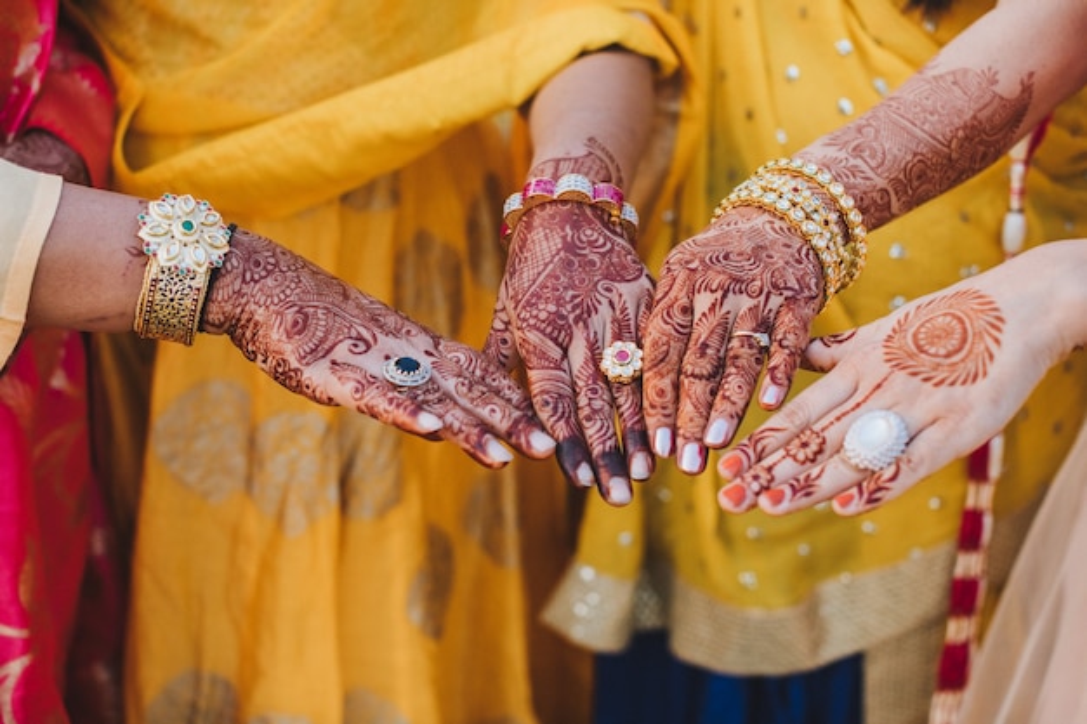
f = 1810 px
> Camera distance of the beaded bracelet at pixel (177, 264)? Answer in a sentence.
From where the picture was taken, the beaded bracelet at pixel (177, 264) is about 79.5 centimetres away.
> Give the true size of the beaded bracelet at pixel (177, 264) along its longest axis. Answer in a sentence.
A ruler laid along the beaded bracelet at pixel (177, 264) would read about 6.4 centimetres.
